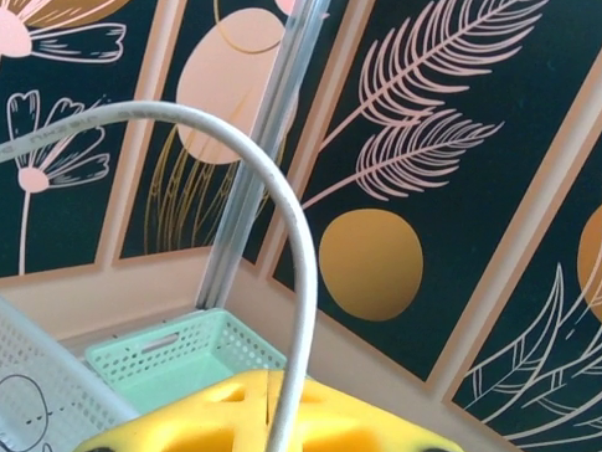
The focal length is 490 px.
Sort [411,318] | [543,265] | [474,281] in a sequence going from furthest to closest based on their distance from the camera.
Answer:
[411,318] → [474,281] → [543,265]

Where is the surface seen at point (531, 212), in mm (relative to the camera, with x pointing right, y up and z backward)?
(292, 17, -647)

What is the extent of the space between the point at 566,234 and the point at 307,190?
0.38m

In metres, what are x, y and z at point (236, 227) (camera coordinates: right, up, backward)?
(-0.119, -0.003, -0.892)

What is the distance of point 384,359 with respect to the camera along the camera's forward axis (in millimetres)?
778

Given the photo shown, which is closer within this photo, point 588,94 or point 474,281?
point 588,94

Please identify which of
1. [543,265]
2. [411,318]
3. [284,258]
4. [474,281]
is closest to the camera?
[543,265]

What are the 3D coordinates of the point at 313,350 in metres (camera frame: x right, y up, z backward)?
(0.020, -0.212, -0.846)

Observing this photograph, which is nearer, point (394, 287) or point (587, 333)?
point (587, 333)

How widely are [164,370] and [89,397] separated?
8.39 inches

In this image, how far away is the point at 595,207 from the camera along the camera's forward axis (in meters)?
0.61

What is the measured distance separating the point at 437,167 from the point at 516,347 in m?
0.26

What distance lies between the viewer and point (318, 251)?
0.83 meters

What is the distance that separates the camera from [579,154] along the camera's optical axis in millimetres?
613

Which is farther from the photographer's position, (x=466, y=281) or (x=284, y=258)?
(x=284, y=258)

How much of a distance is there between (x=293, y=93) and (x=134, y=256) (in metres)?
0.37

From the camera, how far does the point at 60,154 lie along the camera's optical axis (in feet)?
1.88

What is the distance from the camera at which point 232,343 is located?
0.77 meters

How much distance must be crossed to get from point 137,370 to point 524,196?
0.56 metres

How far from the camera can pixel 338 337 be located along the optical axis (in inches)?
32.26

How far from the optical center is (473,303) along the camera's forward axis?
698 millimetres

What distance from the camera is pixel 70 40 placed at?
1.700 ft

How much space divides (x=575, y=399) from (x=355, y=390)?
0.30 m
